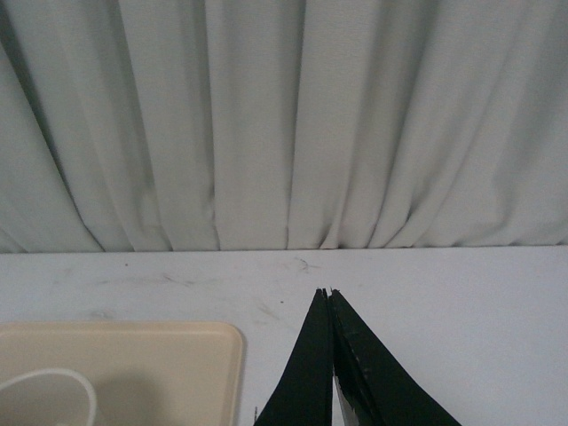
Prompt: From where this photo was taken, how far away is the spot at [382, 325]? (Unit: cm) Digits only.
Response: 42.7

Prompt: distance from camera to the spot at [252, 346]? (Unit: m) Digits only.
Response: 0.401

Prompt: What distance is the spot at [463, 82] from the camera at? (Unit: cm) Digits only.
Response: 37.4

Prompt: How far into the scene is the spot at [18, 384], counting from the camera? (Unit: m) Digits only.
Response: 0.263

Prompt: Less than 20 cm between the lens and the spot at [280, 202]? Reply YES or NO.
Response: NO.

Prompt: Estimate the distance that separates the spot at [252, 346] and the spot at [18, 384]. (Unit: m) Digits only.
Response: 0.215

